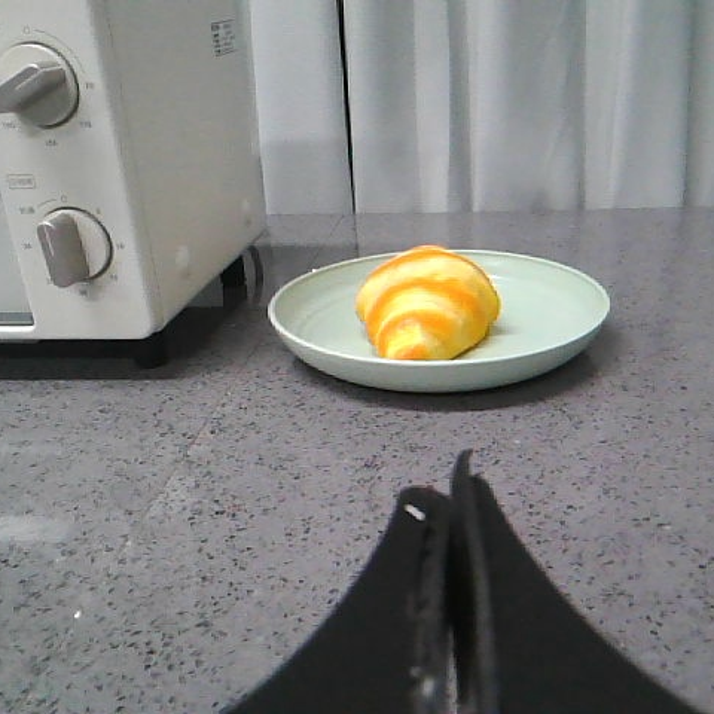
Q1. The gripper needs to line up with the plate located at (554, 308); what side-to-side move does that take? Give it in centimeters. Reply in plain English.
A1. Should be 7.1 cm to the right.

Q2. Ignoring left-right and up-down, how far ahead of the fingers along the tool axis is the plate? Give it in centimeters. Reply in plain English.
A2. 34.1 cm.

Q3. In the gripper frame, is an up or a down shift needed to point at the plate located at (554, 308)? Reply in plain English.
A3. Move down.

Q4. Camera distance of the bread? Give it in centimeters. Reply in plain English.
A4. It's about 38.9 cm away.

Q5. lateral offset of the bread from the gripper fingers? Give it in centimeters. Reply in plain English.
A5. Maybe 0.7 cm to the left.

